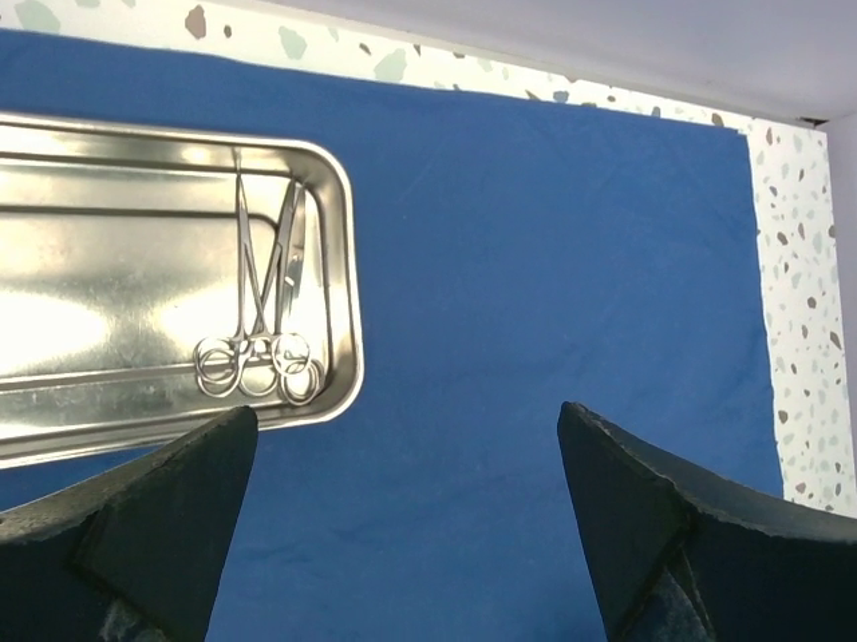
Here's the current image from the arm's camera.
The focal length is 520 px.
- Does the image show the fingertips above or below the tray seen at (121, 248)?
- The fingertips appear below the tray seen at (121, 248) in the image.
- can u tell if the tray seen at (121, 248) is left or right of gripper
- From what I can see, left.
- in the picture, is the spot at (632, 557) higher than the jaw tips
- No.
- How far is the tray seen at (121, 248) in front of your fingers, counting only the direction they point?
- Looks like 5.7in.
